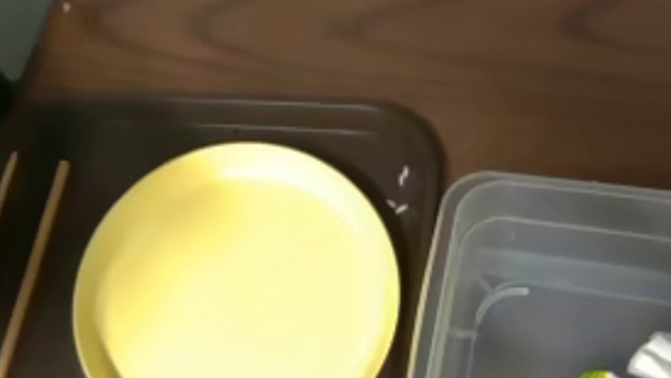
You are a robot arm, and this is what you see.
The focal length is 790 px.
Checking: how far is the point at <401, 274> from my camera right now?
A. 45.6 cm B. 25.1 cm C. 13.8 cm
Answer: A.
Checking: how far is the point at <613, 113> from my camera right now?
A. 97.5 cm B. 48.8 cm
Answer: B.
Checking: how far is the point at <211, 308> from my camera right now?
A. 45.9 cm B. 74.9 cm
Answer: A.
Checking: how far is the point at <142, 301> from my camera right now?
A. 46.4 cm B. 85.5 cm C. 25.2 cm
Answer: A.
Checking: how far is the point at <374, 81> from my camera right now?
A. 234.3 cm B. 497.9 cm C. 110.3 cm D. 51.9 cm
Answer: D.
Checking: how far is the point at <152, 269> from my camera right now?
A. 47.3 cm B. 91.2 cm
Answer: A.
